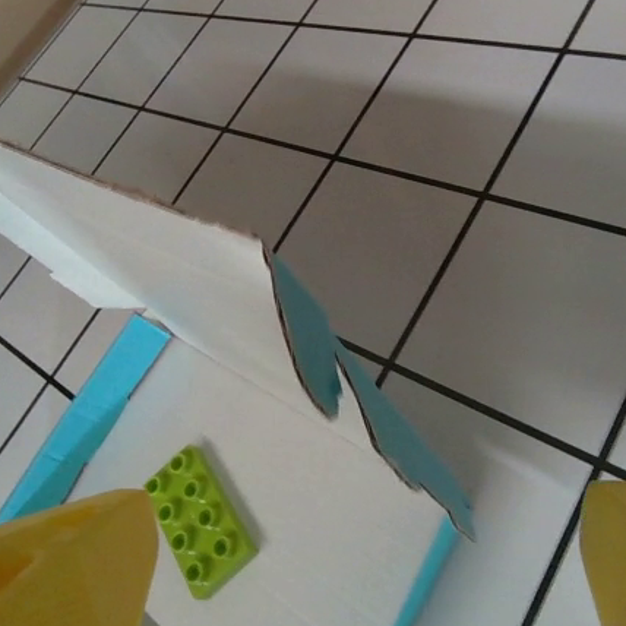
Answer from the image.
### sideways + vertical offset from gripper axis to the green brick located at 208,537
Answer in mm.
left: 67 millimeters; down: 137 millimeters

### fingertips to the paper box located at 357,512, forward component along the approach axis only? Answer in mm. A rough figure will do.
roughly 114 millimeters

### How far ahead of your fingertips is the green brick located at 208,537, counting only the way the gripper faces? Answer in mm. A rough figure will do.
roughly 116 millimeters

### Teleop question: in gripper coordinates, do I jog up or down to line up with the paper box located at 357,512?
down

